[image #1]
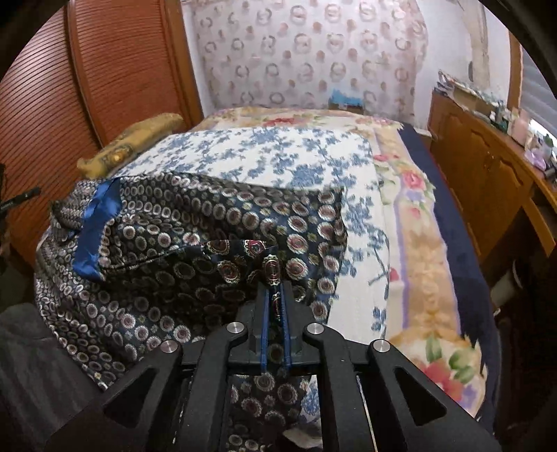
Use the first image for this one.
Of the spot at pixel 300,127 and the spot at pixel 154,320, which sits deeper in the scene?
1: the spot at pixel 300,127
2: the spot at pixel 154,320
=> 1: the spot at pixel 300,127
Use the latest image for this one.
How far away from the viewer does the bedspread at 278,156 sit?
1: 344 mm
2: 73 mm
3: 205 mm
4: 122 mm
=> 1: 344 mm
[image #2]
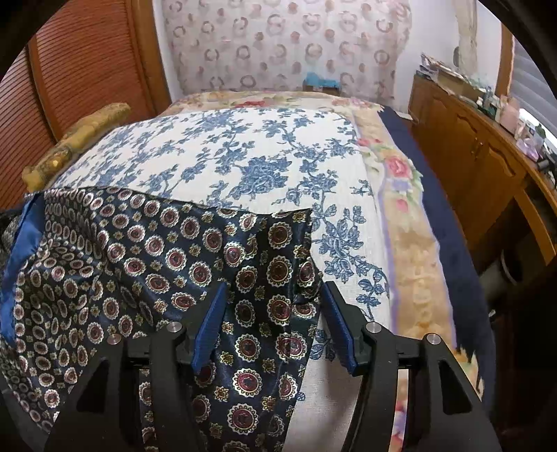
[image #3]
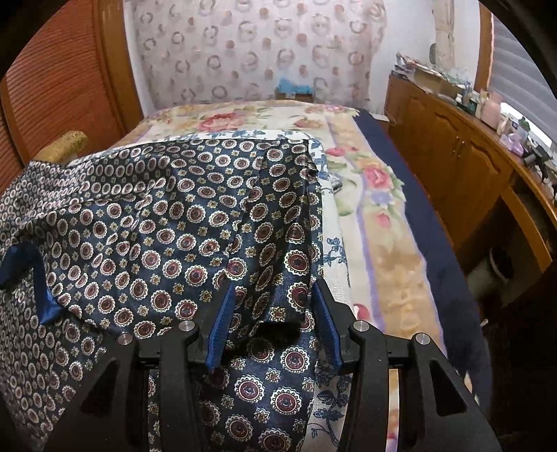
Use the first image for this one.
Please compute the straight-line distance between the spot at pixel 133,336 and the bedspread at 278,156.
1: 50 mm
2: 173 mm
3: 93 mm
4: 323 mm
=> 4: 323 mm
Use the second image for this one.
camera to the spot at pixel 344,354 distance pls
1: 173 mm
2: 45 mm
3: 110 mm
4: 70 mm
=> 4: 70 mm
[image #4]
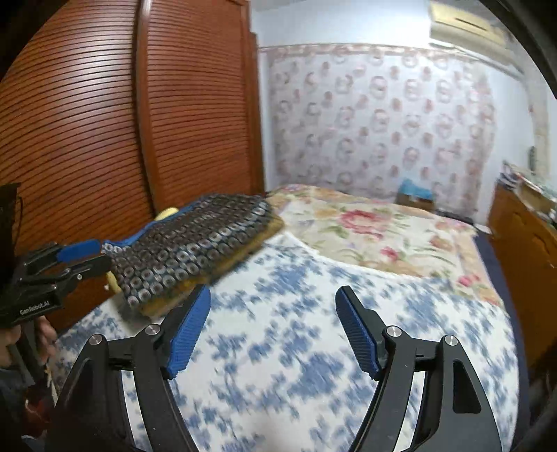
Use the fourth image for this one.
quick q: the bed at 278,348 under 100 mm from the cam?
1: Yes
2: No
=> 2: No
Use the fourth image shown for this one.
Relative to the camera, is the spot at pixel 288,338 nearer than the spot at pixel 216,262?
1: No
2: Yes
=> 2: Yes
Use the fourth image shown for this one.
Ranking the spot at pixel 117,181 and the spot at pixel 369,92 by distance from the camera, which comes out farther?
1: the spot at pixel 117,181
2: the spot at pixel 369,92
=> 2: the spot at pixel 369,92
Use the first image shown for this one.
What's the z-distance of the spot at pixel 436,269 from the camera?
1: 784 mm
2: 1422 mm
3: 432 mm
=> 3: 432 mm
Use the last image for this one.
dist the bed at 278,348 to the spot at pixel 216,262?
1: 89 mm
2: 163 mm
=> 2: 163 mm
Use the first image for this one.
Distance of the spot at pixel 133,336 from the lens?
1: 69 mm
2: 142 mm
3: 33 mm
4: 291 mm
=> 2: 142 mm
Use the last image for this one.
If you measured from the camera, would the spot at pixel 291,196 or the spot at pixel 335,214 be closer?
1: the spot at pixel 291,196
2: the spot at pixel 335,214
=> 2: the spot at pixel 335,214
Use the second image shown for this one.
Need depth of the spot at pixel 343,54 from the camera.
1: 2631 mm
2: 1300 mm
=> 2: 1300 mm
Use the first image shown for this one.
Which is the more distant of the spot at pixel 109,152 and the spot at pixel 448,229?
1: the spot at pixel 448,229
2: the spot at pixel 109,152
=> 1: the spot at pixel 448,229
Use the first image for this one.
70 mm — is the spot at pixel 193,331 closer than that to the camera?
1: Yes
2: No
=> 2: No
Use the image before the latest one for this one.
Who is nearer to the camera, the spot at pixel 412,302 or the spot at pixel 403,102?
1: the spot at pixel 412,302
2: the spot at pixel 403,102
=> 1: the spot at pixel 412,302
